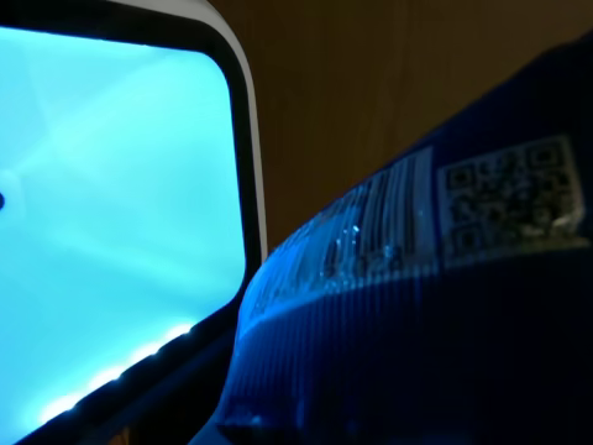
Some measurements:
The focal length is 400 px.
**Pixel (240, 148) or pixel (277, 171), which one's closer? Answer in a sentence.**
Pixel (240, 148) is closest.

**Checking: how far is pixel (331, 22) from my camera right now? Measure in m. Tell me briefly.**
Approximately 0.152 m.

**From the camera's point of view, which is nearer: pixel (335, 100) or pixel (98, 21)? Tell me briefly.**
Closer: pixel (98, 21)

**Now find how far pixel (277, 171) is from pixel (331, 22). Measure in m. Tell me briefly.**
roughly 0.063 m

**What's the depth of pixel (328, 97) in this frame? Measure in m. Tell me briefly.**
Looks like 0.161 m.

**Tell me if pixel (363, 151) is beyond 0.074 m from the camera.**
yes

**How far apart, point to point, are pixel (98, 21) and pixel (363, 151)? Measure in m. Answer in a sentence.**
I'd say 0.116 m.

